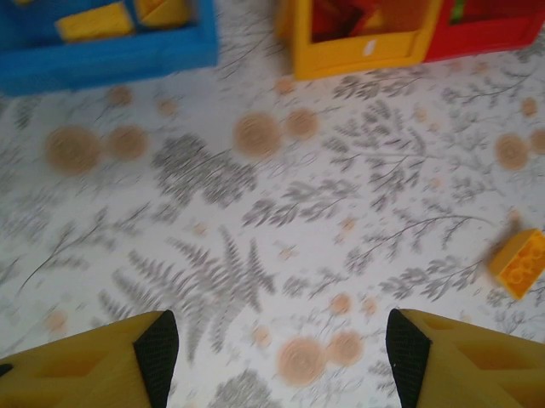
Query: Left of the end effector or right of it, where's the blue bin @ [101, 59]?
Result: Left.
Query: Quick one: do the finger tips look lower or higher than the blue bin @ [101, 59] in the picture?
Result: Lower.
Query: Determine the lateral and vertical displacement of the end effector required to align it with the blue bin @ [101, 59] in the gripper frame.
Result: 11.6 centimetres left / 6.3 centimetres up.
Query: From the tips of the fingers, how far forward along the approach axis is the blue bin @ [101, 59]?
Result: 16.6 centimetres.
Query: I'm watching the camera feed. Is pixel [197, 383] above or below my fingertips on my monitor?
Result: Below.
